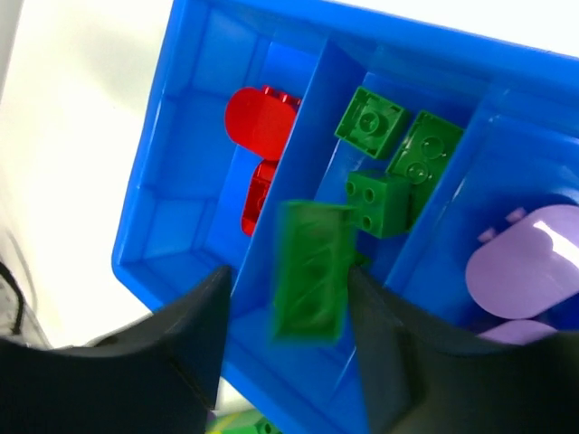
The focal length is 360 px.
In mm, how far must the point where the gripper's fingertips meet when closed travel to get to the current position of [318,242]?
18

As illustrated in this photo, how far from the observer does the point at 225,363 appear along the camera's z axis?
0.653 ft

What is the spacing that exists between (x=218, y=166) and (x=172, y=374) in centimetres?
21.3

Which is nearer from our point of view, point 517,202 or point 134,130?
point 517,202

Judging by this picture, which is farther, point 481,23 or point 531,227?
point 481,23

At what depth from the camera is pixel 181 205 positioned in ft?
0.869

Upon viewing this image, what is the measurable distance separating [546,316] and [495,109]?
0.334ft

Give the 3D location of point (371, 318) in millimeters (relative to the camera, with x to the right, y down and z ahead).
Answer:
(24, 31, 114)

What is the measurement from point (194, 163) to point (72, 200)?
0.838ft

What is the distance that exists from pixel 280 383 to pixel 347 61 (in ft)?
0.605

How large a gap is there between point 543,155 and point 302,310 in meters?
0.147

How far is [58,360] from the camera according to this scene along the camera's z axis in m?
0.042

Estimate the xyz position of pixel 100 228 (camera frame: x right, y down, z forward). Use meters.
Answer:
(-0.219, 0.008, 0.396)

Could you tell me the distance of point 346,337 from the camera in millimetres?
245

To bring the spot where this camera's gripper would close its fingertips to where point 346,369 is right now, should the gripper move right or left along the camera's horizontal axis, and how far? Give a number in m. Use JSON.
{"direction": "right", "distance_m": 0.029}

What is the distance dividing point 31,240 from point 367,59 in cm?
51.1

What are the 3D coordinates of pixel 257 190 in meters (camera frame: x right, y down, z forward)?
(-0.027, -0.022, 0.250)

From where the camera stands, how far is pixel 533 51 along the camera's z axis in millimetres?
117

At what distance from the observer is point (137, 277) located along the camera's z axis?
241mm

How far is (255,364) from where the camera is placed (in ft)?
0.668

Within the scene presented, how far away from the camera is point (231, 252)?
0.293 meters

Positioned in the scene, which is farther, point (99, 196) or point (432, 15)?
point (99, 196)

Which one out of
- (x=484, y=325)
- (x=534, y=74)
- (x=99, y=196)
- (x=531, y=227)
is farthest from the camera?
(x=99, y=196)

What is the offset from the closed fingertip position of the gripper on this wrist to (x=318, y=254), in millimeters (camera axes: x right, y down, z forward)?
(12, -7, 3)

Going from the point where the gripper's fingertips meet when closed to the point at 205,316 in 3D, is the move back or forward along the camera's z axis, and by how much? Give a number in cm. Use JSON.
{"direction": "back", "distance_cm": 4.0}

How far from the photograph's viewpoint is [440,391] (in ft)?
0.203

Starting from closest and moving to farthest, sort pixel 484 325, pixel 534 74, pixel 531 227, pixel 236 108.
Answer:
pixel 534 74 < pixel 531 227 < pixel 484 325 < pixel 236 108
